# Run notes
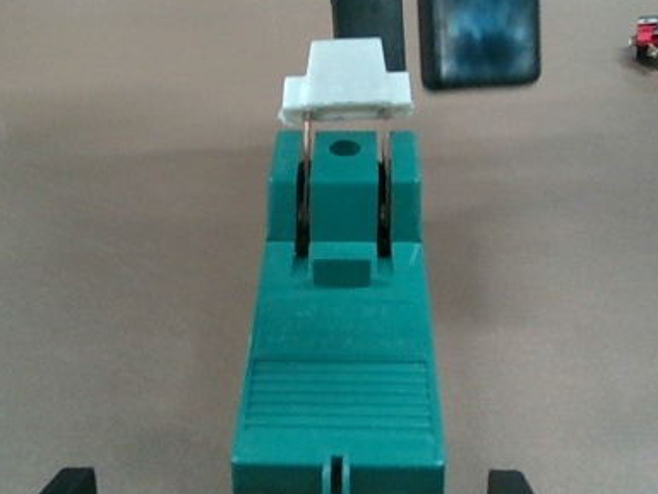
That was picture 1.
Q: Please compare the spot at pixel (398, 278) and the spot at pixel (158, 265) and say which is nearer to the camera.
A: the spot at pixel (398, 278)
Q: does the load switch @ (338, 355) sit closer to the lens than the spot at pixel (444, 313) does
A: yes
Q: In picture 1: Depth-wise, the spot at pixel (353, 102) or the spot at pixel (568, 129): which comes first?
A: the spot at pixel (353, 102)
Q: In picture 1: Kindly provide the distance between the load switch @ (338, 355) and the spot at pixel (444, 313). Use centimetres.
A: approximately 6.3 centimetres
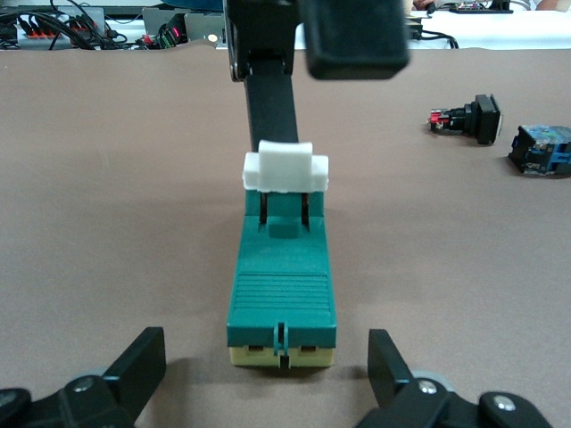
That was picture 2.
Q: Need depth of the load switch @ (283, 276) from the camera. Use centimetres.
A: approximately 15.1 centimetres
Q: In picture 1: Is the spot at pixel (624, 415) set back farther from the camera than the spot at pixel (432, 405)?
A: yes
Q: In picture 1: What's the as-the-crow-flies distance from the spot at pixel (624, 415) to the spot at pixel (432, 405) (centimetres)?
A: approximately 6.5 centimetres
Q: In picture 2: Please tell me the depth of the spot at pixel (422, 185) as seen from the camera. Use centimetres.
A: approximately 27.0 centimetres
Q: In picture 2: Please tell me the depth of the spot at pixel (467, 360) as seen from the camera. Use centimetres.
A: approximately 15.2 centimetres
